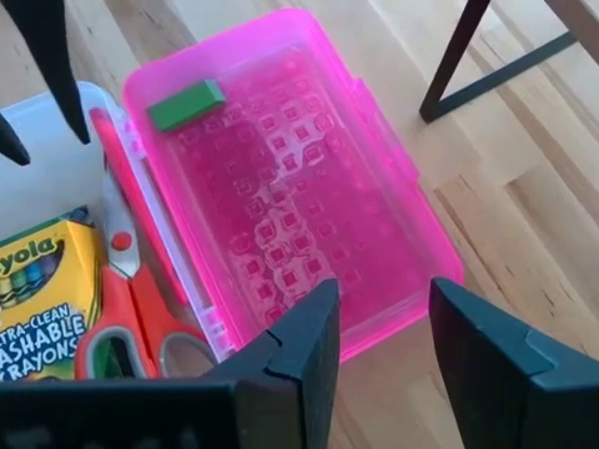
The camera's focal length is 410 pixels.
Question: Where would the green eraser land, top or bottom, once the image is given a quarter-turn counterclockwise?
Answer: Bottom

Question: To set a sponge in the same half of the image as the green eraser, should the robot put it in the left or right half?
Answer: Left

